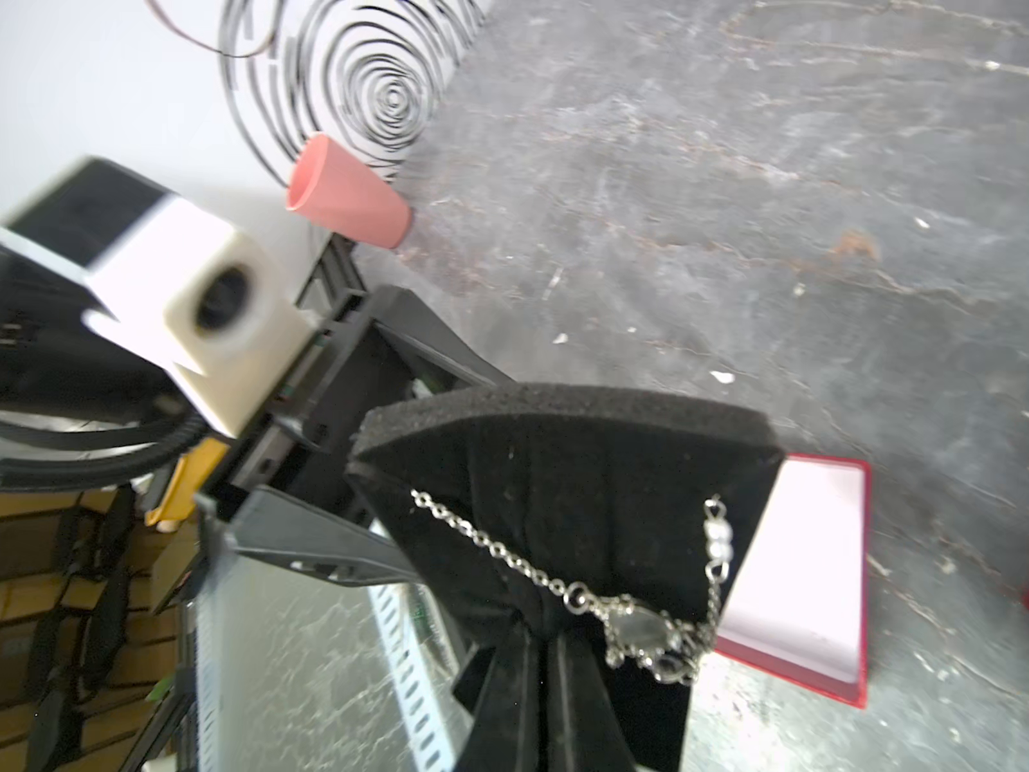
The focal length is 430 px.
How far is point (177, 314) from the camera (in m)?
0.11
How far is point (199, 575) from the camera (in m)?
0.61
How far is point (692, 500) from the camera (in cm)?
6.9
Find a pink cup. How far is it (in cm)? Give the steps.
Position in the image: (336, 191)
Edges: (334, 231), (366, 166)
Apparent size = √((366 - 334)² + (231 - 166)²) = 72 px
Actual size ≈ 7.0 cm
Depth = focal length × actual size / apparent size = 430 × 7.0 / 72 = 41.8 cm
